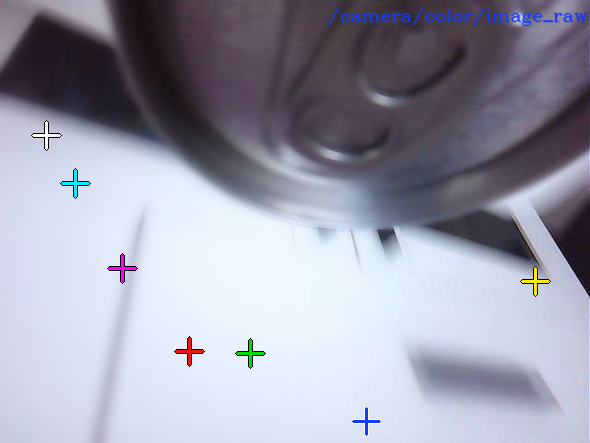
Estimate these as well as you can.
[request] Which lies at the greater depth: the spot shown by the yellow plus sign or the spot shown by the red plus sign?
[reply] The farther one is the spot shown by the yellow plus sign.
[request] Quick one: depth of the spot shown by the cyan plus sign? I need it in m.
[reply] Close to 0.306 m.
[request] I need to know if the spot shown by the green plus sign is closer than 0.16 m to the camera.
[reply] No.
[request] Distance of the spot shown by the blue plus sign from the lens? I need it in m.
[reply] The camera is 0.291 m from the spot shown by the blue plus sign.
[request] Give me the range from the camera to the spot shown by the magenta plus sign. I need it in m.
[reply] About 0.279 m.
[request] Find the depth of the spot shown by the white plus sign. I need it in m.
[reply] Roughly 0.323 m.
